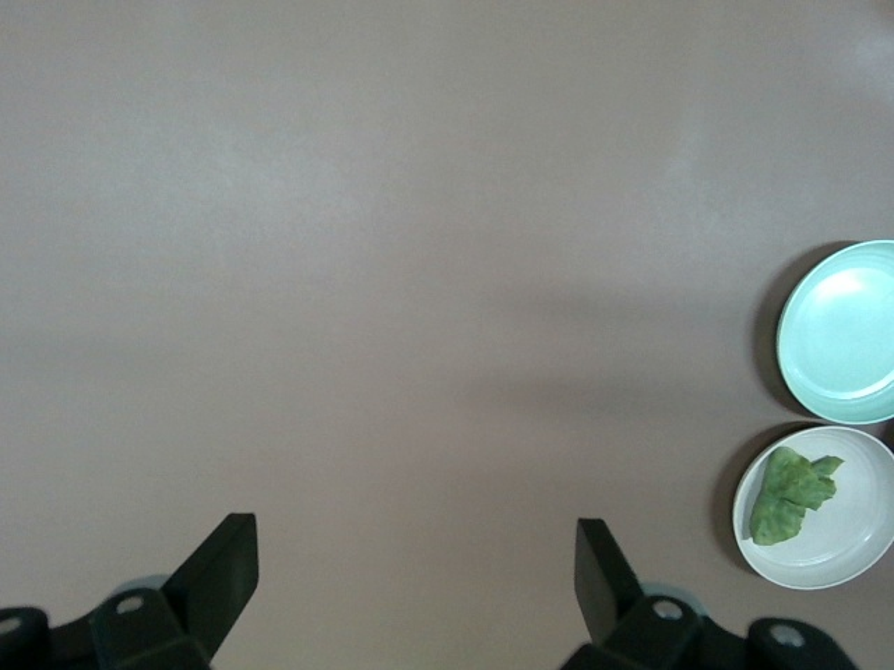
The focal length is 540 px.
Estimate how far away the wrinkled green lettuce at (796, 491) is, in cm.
61.0
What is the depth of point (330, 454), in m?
0.59
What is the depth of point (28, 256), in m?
0.54
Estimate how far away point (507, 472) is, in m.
0.61
